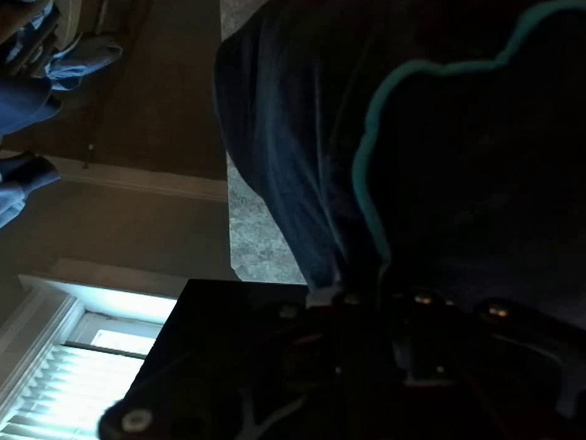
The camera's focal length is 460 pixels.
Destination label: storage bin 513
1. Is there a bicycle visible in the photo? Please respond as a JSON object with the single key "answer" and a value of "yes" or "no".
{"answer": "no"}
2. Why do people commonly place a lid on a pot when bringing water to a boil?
A lid traps heat and steam, so the water boils sooner.
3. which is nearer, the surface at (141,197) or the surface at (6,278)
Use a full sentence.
Comparing the surface at (141,197) and the surface at (6,278), the smaller distance from the camera belongs to the surface at (6,278).
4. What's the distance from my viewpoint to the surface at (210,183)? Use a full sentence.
The photo places the surface at (210,183) at a depth of 132 centimeters.
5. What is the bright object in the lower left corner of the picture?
A window with blinds
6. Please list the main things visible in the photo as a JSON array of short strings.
["window with blinds", "dark fabric", "teal cord or trim", "grey speckled surface", "wall", "blue items", "black gripper parts"]
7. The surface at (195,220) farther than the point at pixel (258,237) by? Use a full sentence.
Relative to the camera, the surface at (195,220) is deeper than the point at pixel (258,237) by 45 centimeters.
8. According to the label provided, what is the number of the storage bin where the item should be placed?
Bin 513
